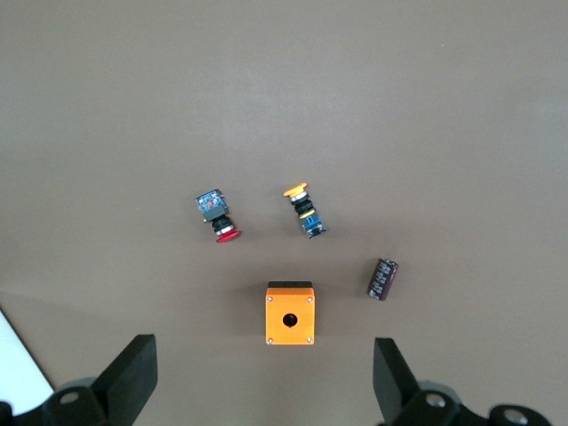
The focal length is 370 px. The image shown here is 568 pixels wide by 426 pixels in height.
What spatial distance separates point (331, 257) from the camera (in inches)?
23.48

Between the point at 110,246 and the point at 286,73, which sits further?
the point at 110,246

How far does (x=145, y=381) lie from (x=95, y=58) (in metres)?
0.556

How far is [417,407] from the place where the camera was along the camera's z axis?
10.2 centimetres

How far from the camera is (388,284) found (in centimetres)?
57.8

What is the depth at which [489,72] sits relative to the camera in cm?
54.9

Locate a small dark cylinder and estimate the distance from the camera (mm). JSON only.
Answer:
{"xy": [384, 278], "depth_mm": 579}

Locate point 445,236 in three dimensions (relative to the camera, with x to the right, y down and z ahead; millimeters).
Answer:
(260, 38, 589)

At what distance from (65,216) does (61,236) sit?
0.111 feet

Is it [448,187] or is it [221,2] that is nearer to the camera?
[221,2]

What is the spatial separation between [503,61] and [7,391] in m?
0.918

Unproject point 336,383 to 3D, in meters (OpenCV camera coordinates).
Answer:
(0.090, 0.291, 0.630)

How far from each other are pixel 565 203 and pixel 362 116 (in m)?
0.358

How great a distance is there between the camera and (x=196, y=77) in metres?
0.557

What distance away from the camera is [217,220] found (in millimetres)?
564

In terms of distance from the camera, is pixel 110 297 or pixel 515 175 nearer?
pixel 515 175

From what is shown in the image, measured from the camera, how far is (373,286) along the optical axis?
23.18 inches

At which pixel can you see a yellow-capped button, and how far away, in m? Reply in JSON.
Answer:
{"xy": [306, 210], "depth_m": 0.556}

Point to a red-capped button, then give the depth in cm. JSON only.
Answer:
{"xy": [217, 216], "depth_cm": 56.0}

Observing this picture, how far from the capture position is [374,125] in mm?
564
